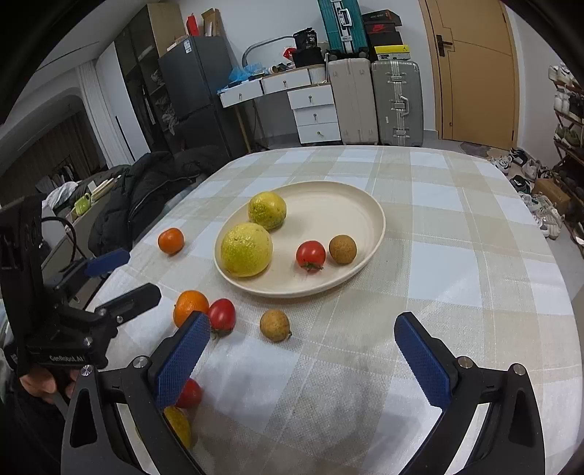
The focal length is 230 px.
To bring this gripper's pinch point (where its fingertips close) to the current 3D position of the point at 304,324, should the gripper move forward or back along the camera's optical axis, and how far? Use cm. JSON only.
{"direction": "forward", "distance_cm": 6.4}

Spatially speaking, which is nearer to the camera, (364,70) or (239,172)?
(239,172)

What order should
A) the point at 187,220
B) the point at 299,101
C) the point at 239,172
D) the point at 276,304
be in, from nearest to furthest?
the point at 276,304, the point at 187,220, the point at 239,172, the point at 299,101

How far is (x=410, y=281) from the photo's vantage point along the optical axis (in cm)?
20.1

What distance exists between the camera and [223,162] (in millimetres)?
1007

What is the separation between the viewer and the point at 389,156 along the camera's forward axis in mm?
435

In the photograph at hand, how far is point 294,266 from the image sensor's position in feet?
0.799

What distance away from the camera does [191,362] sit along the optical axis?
0.081 m

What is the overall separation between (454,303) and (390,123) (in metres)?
1.987

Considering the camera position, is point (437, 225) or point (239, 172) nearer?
point (437, 225)

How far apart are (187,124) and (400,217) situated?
9.701ft

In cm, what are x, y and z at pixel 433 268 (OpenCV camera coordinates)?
(13.6, 1.6, 20.5)

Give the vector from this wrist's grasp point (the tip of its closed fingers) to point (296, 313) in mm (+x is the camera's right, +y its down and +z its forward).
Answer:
(-7, 20, 74)

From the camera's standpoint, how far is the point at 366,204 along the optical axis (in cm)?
27.6

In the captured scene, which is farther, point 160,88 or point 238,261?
point 160,88

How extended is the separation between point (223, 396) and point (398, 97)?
211.4cm

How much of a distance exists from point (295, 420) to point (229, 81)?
2.980m

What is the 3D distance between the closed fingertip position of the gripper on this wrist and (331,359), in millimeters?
64

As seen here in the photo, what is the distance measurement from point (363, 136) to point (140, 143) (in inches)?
135.44

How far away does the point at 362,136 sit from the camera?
1.819 meters

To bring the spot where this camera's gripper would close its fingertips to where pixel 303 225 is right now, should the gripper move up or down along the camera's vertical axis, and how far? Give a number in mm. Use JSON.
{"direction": "up", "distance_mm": 71}

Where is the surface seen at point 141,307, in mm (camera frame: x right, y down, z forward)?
(-113, 39, 124)

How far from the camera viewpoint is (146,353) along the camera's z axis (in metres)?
0.191

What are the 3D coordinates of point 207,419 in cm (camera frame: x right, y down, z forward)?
(-7.9, 13.9, 13.6)

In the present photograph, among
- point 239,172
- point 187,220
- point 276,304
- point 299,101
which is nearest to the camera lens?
point 276,304

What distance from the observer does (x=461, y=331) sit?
5.89 inches

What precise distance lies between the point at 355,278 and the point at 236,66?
9.959ft
